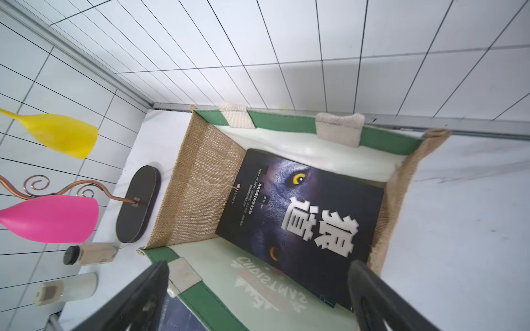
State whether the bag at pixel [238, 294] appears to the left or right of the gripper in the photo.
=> left
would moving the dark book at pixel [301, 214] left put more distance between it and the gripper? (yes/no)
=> no
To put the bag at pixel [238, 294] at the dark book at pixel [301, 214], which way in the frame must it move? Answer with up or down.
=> up
